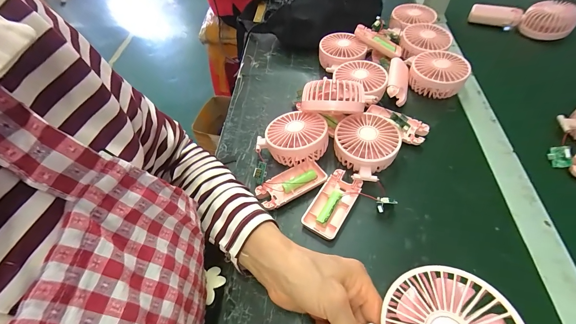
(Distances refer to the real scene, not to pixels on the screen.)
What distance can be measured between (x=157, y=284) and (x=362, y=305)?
16.6 cm

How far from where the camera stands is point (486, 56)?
655mm

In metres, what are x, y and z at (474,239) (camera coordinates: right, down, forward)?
(0.217, 0.091, 0.303)

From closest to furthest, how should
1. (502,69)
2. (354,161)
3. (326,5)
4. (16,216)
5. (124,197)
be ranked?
(16,216)
(124,197)
(354,161)
(326,5)
(502,69)

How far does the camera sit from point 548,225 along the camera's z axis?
30.9 cm

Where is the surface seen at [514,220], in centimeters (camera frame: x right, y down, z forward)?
(27.4, 7.1, 31.4)

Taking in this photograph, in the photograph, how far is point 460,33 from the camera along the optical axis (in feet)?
2.02

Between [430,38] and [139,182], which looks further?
[430,38]

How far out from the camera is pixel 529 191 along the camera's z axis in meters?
0.33

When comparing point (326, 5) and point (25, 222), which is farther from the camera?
point (326, 5)

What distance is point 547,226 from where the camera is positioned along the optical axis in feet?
1.01

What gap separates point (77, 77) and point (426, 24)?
0.57m

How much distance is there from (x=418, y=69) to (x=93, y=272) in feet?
1.59

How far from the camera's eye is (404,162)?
37.8cm

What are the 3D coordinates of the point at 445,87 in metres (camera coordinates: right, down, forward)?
(0.250, -0.120, 0.414)

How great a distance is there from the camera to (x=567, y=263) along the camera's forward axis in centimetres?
28.4

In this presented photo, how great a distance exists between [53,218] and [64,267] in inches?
1.04

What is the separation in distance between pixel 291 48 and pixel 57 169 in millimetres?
509

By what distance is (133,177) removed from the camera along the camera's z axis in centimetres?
17.5

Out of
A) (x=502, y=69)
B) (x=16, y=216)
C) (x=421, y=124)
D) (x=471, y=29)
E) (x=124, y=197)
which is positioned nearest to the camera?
(x=16, y=216)

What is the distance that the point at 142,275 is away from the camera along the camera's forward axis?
0.561 ft

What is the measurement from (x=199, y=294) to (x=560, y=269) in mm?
375

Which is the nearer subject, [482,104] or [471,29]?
[482,104]
